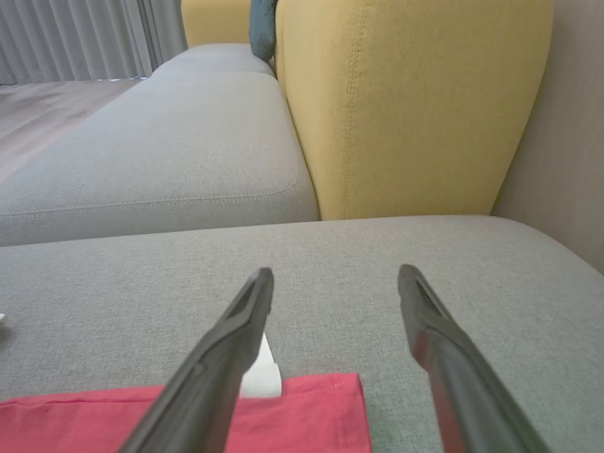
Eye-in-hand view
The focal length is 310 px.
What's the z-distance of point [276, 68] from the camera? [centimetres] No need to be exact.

156 centimetres

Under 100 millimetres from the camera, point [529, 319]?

no

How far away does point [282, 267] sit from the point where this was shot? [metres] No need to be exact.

0.31 metres

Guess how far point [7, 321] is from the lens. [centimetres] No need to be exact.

26 centimetres

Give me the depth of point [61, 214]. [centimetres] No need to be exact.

50 centimetres

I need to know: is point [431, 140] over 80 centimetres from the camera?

no

